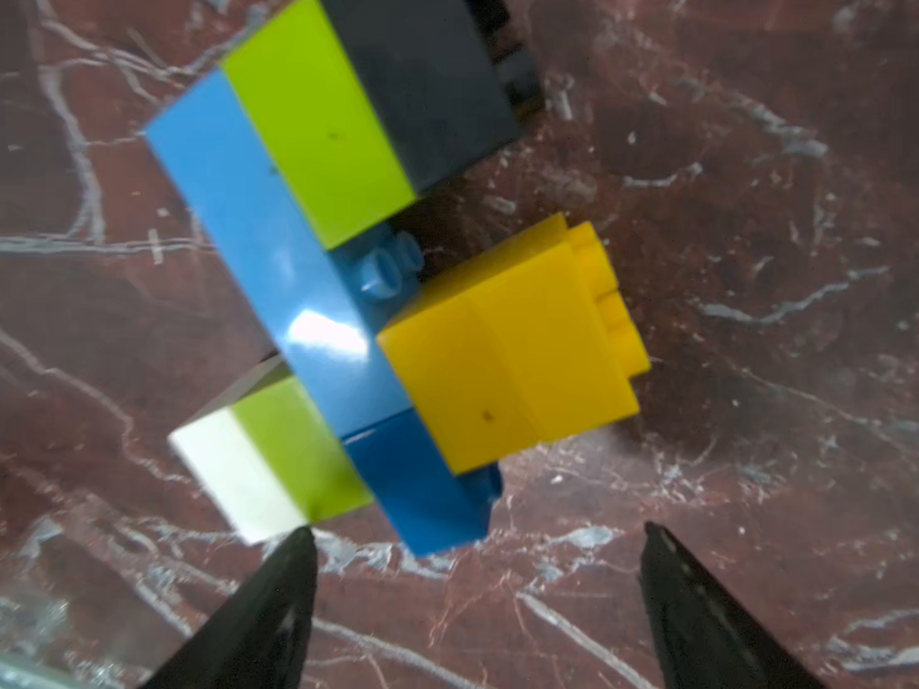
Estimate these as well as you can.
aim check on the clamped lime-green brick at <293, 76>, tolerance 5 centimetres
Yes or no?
No
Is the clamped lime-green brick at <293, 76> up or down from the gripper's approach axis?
up
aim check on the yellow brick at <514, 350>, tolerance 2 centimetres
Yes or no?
No
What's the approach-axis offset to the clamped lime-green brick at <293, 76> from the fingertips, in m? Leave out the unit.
0.016
